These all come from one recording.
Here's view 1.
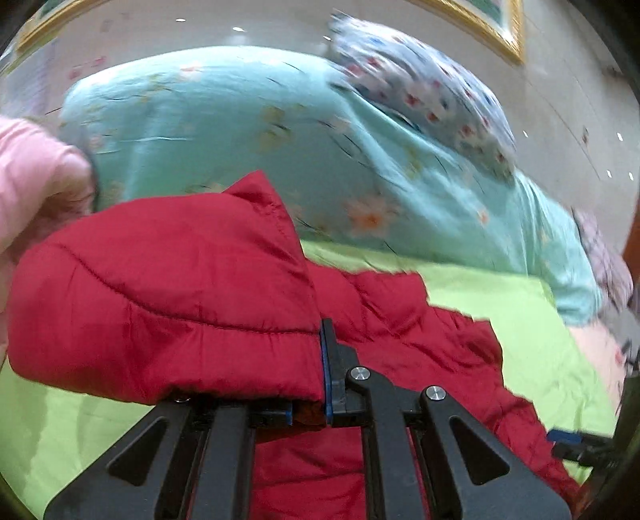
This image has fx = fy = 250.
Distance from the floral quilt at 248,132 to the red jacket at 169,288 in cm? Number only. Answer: 33.3
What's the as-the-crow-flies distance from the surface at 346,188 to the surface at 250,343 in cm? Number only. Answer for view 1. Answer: 36.2
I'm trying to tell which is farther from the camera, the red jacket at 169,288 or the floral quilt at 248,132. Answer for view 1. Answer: floral quilt
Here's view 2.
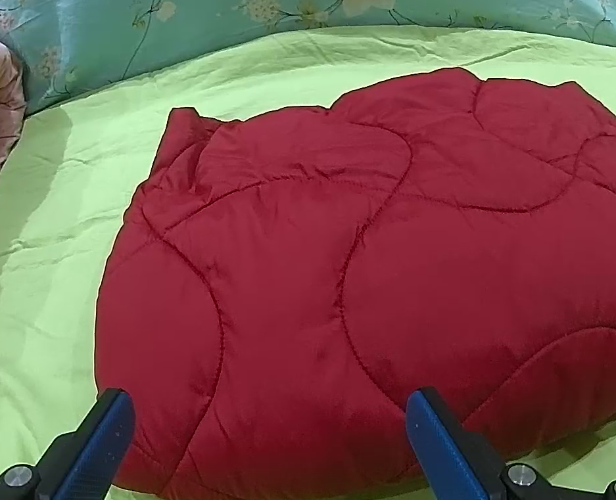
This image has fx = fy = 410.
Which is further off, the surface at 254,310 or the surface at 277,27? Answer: surface at 277,27
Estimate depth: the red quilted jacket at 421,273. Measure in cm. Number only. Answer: 18.5
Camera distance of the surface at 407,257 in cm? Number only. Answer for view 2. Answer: 19.2
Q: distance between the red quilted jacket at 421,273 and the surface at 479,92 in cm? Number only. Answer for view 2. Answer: 22.2
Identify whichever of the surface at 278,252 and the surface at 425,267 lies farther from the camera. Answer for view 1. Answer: surface at 425,267
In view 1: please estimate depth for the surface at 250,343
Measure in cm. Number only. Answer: 7.5
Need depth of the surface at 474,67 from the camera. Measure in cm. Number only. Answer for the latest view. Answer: 53.7
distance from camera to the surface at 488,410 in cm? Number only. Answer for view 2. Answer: 16.0
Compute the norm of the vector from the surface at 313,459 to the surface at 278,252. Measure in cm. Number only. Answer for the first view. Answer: 20.5
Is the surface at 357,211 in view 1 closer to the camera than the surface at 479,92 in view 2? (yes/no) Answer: No.
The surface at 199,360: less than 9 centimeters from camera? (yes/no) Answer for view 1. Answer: Yes.
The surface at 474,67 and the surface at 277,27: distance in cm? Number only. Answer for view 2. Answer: 30.0
